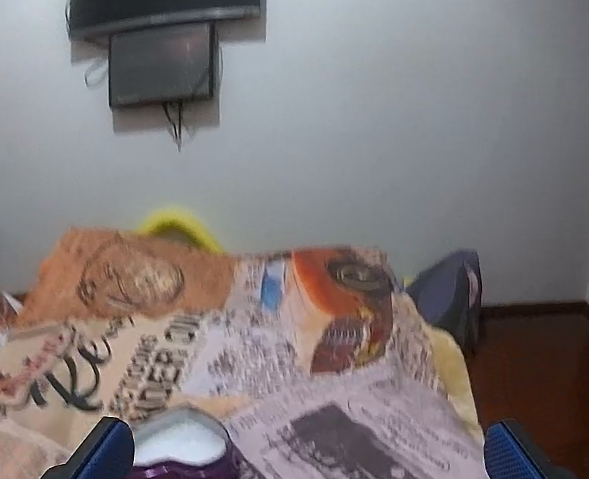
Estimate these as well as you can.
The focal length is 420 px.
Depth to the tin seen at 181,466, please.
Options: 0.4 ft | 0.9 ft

0.9 ft

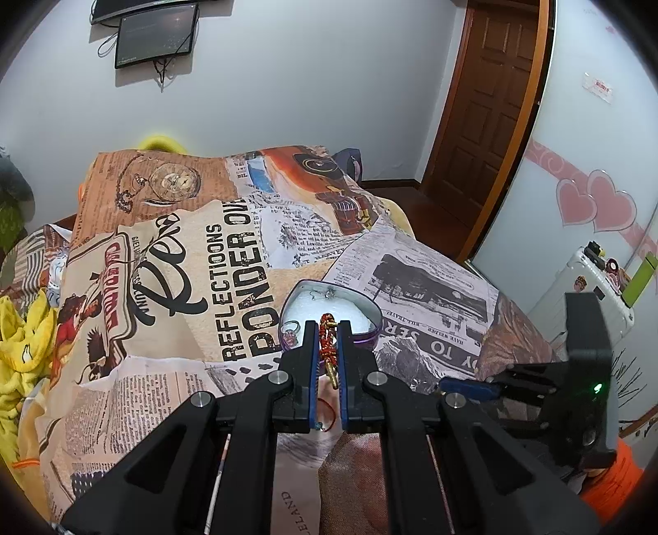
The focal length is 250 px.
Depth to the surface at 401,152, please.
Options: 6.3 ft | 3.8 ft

6.3 ft

